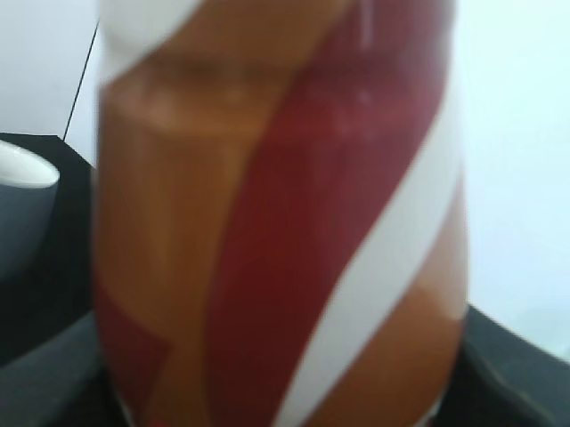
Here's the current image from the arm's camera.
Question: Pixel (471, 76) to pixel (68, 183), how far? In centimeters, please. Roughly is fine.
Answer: ~46 cm

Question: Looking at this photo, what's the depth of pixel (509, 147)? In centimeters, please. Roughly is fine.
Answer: About 40 cm from the camera.

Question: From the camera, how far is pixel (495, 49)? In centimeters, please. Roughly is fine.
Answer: 39 cm.

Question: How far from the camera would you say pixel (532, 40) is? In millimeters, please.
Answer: 377 mm from the camera.

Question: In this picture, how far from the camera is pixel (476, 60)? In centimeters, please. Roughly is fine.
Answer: 40 cm or so.

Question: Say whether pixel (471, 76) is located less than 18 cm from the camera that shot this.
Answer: no

